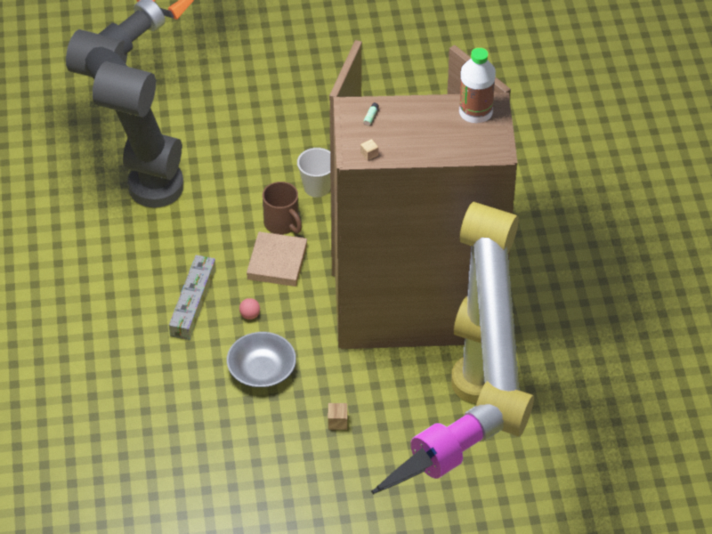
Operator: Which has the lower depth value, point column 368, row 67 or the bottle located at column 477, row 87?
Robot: The bottle located at column 477, row 87
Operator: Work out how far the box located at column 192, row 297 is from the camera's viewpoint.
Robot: 4.27 m
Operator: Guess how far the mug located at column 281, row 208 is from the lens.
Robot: 4.37 m
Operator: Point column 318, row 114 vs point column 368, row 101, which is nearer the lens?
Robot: Point column 368, row 101
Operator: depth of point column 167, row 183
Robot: 4.48 m
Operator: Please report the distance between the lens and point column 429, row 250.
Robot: 4.01 m
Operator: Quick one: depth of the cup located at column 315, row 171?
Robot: 4.53 m
